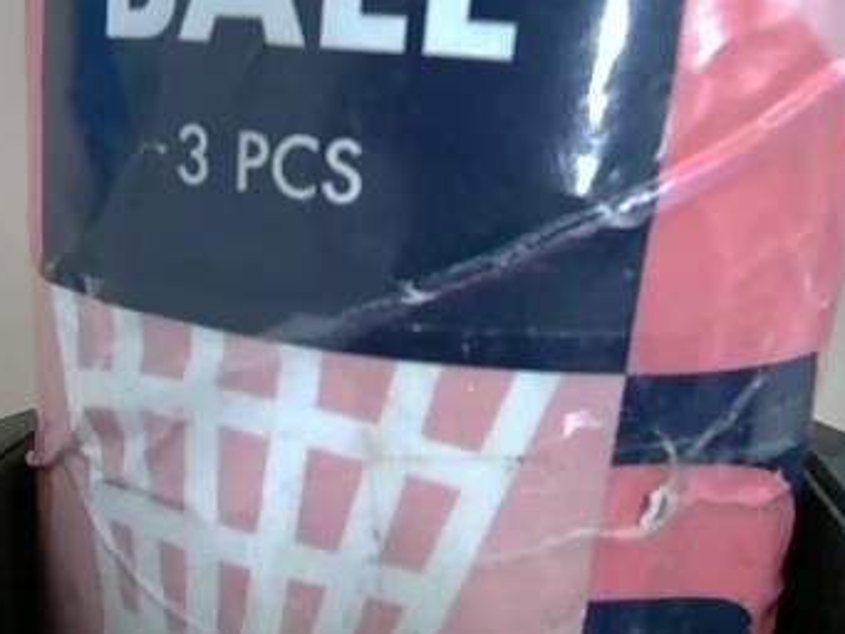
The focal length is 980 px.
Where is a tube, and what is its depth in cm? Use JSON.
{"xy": [377, 256], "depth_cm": 5.9}
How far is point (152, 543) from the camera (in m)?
0.07
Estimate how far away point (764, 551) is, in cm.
6.7
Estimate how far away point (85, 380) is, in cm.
6.7
